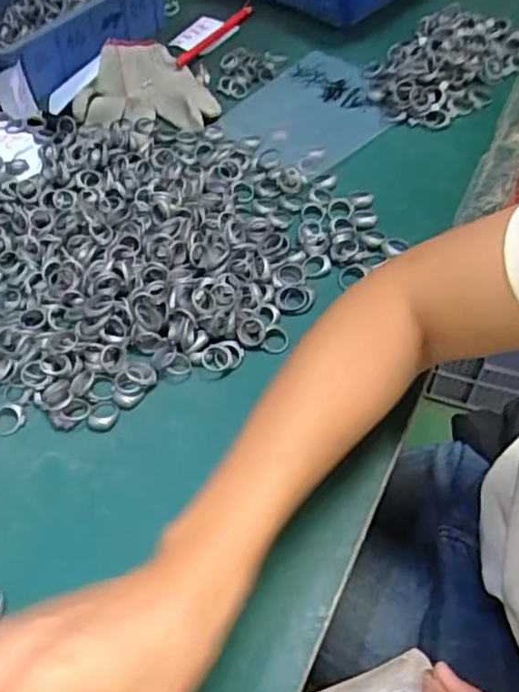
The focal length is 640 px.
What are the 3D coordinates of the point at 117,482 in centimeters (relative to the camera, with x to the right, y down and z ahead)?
(-9.4, 9.0, 41.5)

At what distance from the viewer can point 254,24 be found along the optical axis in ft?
2.575

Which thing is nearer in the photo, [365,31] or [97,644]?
[97,644]

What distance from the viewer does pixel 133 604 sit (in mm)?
265

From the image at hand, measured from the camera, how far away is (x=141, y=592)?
0.272 metres

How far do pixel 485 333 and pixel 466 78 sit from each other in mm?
422

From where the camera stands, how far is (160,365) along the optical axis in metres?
0.471

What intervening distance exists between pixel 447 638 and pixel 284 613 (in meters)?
0.149

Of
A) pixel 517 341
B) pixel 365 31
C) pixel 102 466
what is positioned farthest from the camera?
pixel 365 31

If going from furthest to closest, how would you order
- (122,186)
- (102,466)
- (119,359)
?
1. (122,186)
2. (119,359)
3. (102,466)

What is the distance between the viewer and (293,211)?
1.873ft

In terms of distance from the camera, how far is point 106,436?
43.6cm

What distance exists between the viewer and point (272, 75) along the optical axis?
0.719m

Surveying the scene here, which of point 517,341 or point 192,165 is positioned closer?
point 517,341

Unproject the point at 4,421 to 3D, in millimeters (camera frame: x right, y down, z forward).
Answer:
(-185, 55, 451)

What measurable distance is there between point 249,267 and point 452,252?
0.638ft

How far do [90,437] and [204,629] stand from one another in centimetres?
20.2

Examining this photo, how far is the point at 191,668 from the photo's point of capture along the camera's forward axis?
25.8cm

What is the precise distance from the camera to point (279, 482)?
31.7 centimetres

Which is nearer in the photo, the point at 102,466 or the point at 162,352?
the point at 102,466

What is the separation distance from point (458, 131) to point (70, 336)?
0.426 meters

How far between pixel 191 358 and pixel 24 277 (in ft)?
0.559

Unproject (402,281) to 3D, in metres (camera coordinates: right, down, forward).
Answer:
(0.080, -0.036, 0.365)
